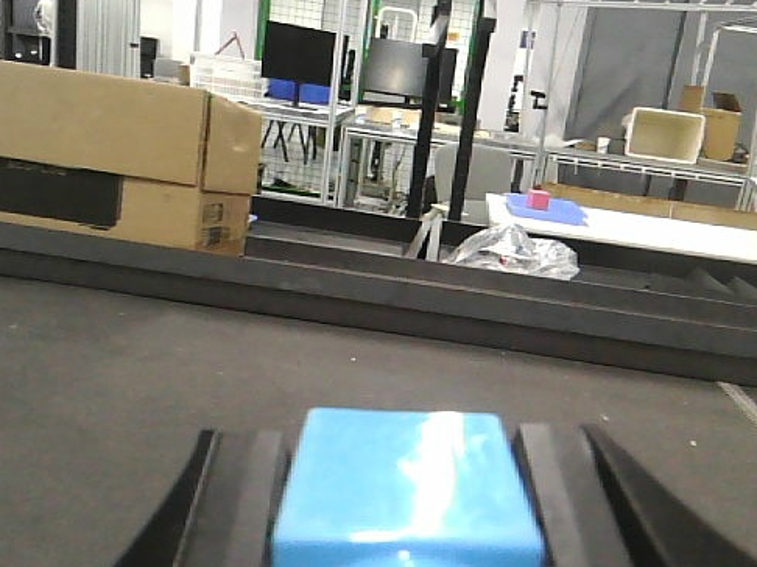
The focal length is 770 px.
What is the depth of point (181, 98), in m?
1.028
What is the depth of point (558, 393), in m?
0.922
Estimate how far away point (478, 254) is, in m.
1.693
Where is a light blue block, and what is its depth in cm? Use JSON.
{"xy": [405, 511], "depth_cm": 8.7}
